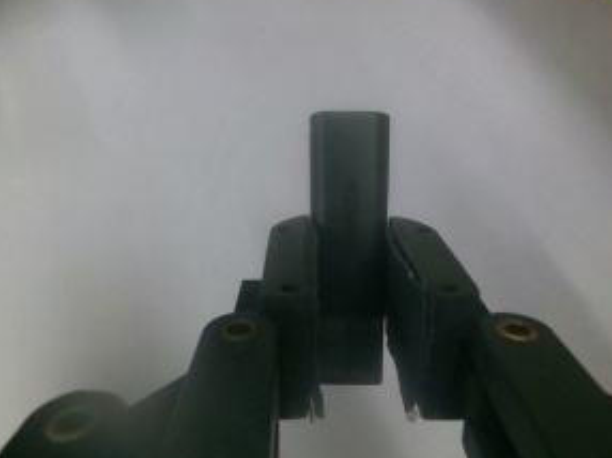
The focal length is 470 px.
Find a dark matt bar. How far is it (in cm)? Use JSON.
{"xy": [349, 135], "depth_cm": 9.2}
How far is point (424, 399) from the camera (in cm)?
7.4
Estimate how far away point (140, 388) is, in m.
0.18
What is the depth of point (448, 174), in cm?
19.8
